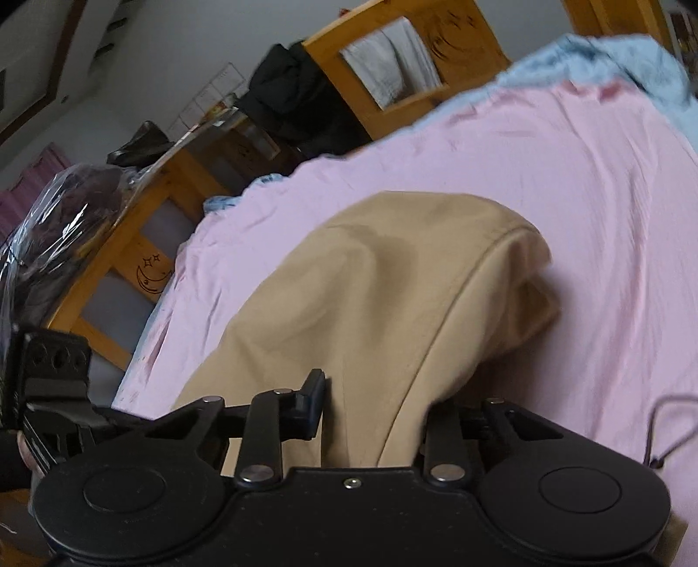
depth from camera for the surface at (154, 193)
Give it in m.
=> 0.787 m
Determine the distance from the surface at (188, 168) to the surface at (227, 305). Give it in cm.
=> 58.8 cm
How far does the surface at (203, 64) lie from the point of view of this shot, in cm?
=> 201.2 cm
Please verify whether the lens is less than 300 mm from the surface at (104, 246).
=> no
